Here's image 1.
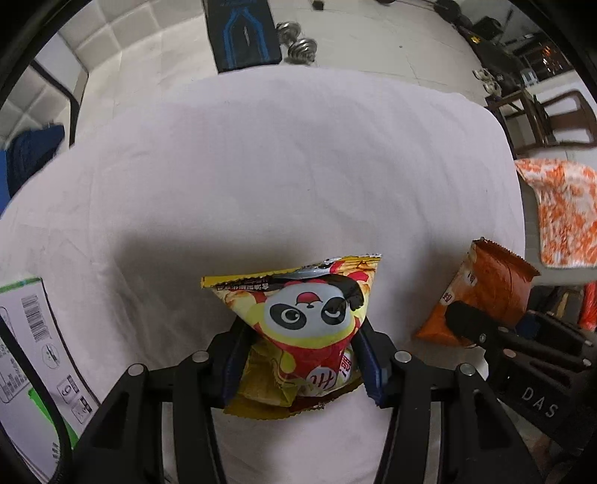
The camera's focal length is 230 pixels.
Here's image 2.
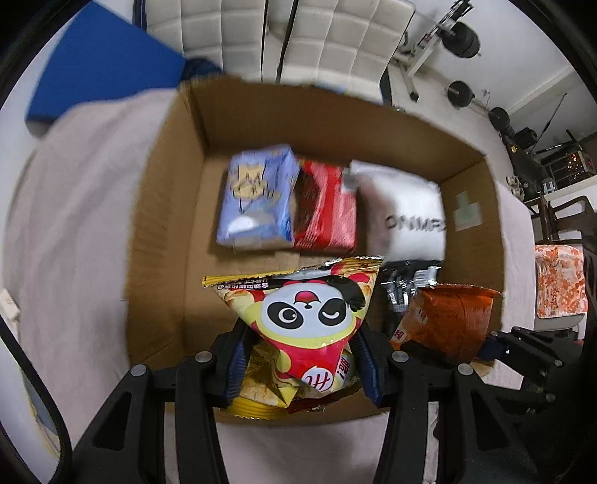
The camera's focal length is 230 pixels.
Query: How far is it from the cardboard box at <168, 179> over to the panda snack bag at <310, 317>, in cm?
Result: 16 centimetres
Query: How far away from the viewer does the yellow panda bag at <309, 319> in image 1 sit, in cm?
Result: 8 centimetres
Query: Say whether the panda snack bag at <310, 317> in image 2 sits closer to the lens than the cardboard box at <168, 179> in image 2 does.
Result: yes
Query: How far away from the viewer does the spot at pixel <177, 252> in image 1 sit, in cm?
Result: 11 centimetres
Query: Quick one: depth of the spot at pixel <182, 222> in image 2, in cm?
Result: 20 centimetres
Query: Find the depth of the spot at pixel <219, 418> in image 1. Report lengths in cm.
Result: 12 centimetres
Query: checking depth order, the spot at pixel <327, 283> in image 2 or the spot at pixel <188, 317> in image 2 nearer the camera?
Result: the spot at pixel <327, 283> in image 2
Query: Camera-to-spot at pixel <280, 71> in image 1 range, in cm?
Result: 10 centimetres
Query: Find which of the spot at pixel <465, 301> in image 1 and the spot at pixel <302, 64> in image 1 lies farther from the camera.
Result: the spot at pixel <302, 64> in image 1
